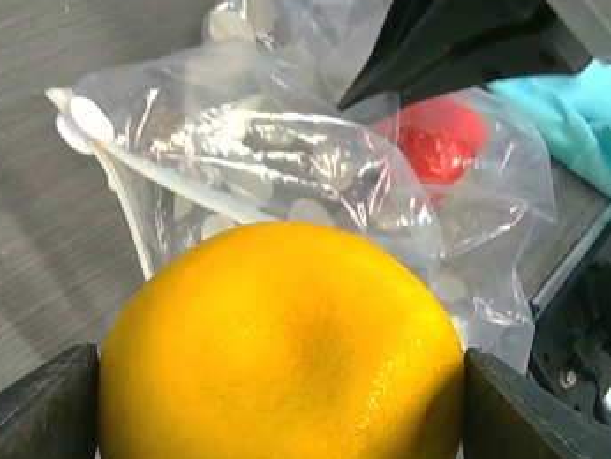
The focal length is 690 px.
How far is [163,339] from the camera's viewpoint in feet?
0.399

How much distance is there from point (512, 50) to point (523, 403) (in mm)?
185

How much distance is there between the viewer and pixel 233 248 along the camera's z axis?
13.4 centimetres

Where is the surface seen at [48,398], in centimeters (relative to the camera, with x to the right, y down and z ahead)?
(-4.2, 2.7, 10.9)

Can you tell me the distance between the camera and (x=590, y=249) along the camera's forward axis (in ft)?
1.699

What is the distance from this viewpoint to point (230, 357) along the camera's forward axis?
0.119 m

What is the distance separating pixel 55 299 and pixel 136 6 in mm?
154

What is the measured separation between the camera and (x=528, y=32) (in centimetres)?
25.2

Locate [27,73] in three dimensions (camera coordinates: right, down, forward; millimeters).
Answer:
(-118, -66, 296)

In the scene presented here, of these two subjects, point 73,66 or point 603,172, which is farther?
point 603,172

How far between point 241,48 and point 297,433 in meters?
0.260

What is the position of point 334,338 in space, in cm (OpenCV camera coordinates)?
(0.5, 1.9, 12.3)

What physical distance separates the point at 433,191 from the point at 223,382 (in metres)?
0.273

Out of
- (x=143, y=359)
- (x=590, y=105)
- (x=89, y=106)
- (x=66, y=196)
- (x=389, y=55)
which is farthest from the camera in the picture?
(x=590, y=105)

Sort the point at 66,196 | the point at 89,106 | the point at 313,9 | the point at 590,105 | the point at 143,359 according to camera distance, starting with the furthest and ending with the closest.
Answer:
the point at 590,105
the point at 313,9
the point at 66,196
the point at 89,106
the point at 143,359

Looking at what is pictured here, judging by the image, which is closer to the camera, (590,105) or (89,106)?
(89,106)

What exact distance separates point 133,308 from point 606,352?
0.423 m

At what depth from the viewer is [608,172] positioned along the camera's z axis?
1.743ft

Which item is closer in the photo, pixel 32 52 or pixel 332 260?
pixel 332 260

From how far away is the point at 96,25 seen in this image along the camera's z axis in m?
0.324

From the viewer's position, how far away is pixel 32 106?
29.2 cm

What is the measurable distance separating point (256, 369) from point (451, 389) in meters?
0.037

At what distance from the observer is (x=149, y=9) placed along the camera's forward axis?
13.60 inches
